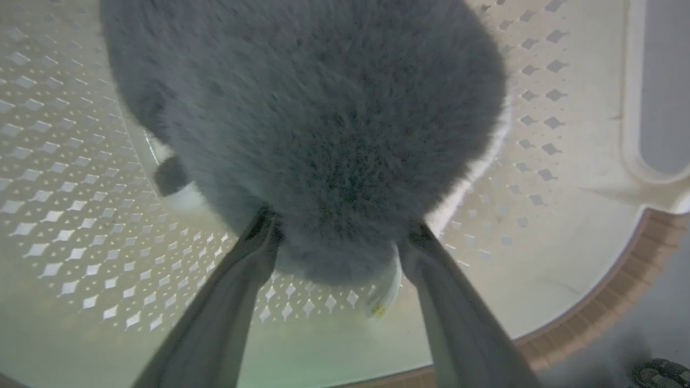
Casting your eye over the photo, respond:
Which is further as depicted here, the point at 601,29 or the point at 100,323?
the point at 100,323

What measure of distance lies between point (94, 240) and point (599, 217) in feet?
0.876

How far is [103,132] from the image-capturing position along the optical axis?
0.176m

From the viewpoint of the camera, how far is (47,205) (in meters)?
0.140

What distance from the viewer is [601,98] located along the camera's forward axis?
0.103m

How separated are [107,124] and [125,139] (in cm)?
1.5

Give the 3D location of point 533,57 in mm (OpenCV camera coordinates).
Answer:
(93, -68, 127)

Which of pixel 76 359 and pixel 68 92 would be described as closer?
pixel 76 359

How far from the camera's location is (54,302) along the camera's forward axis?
127 mm

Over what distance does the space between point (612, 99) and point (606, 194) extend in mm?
38

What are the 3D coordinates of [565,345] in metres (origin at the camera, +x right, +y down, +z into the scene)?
(0.084, 0.058, 0.099)

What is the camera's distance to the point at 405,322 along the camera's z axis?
127mm

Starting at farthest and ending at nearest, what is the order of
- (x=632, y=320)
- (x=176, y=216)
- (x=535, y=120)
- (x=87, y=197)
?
(x=632, y=320)
(x=176, y=216)
(x=87, y=197)
(x=535, y=120)

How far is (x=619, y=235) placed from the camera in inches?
3.87

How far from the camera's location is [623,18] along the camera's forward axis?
87mm

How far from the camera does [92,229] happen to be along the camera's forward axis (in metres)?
0.161

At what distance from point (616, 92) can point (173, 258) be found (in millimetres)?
255
